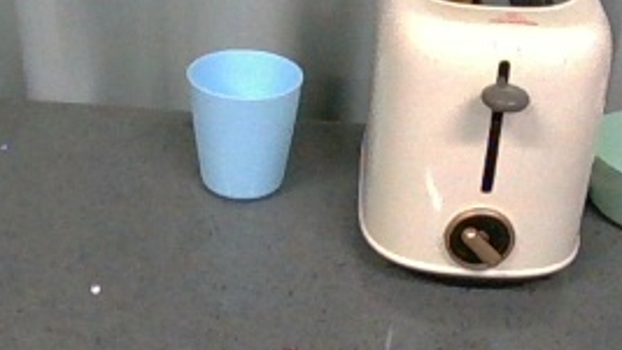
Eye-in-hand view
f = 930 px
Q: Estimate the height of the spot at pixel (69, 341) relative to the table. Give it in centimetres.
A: Its height is 0.0 centimeters.
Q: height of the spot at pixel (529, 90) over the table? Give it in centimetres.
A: Its height is 13.9 centimeters.
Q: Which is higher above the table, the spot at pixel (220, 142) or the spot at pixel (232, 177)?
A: It's the spot at pixel (220, 142).
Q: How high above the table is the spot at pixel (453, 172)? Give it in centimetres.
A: It's 8.7 centimeters up.
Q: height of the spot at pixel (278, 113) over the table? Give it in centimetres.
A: It's 7.2 centimeters up.
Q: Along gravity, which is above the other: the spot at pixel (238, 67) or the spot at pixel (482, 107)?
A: The spot at pixel (482, 107) is higher.
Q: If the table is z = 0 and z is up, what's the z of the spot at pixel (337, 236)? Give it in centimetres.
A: Its height is 0.0 centimeters.
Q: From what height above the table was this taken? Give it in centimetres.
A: It's 32.6 centimeters up.
